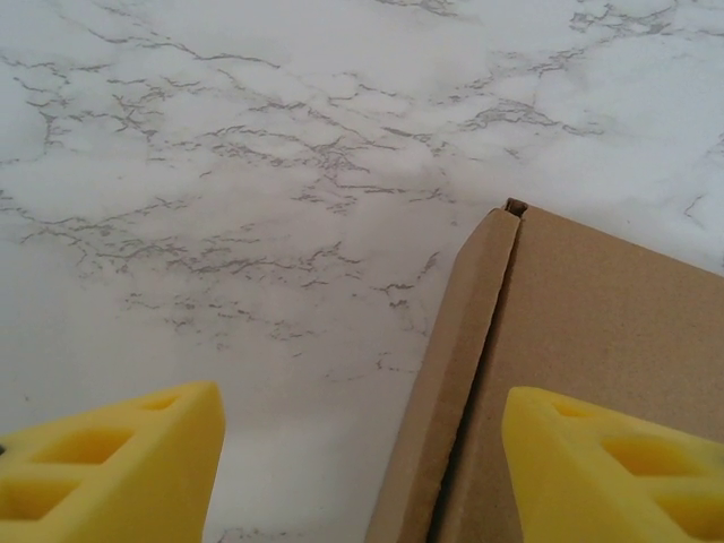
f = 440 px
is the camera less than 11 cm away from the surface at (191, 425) Yes.
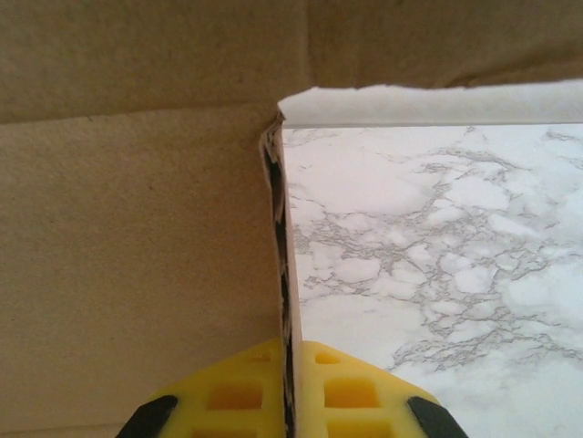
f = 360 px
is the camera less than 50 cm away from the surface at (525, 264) Yes.
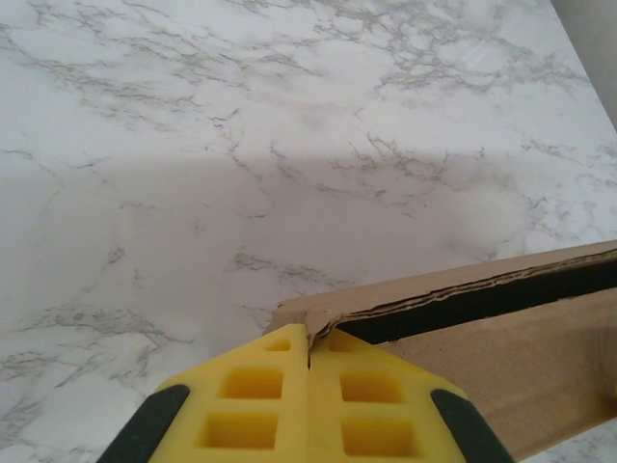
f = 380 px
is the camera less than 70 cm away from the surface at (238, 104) Yes.
